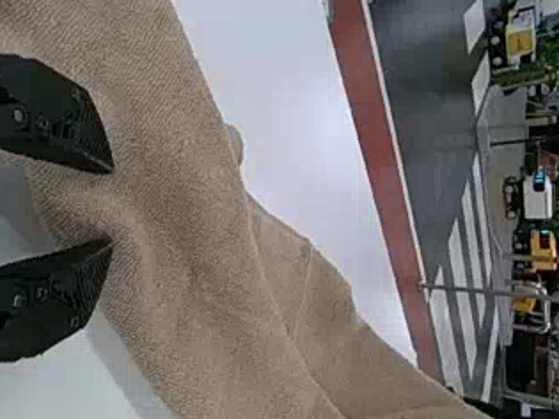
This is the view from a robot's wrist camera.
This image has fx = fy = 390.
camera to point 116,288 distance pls 0.208m
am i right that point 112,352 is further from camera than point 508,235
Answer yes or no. No
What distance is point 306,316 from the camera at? 0.368m
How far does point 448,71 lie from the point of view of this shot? 4.655m
